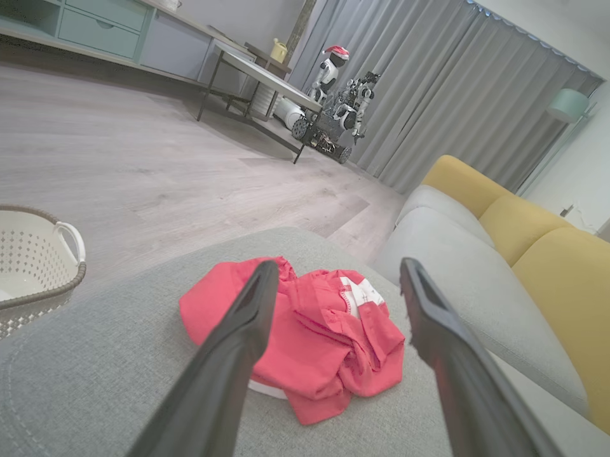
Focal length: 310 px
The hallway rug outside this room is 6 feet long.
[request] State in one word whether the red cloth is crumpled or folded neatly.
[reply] Crumpled
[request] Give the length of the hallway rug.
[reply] The hallway rug is 6 feet long.
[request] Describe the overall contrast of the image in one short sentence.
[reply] The image looks hazy and washed out, with low contrast.
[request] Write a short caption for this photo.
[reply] Gripper reaching toward a red cloth
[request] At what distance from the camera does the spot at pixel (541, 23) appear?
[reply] 2.87 meters.
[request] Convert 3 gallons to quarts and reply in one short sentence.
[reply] 3 gallons is 12 quarts.
